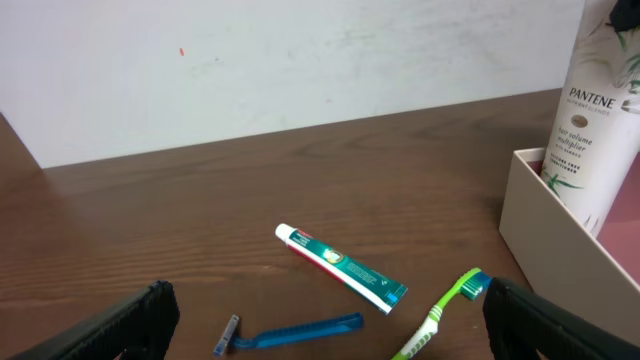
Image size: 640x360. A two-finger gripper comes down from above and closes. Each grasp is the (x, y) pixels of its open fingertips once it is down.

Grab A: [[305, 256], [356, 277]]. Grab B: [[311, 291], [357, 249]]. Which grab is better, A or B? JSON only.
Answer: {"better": "B", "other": "too_narrow"}

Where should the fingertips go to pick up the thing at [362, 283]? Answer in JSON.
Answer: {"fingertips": [[310, 287], [346, 247]]}

